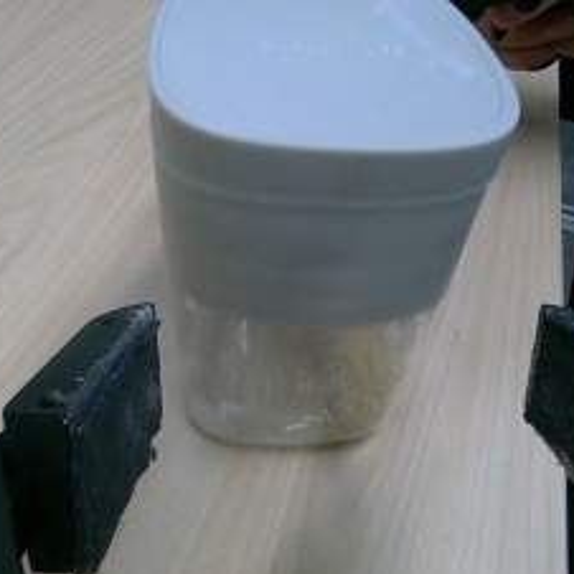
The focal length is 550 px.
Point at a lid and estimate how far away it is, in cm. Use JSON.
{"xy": [306, 87], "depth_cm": 10.5}
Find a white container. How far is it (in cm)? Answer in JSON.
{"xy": [336, 102], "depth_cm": 10.3}
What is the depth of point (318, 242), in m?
0.107
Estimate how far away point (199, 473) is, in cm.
17.1
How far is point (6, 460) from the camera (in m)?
0.067
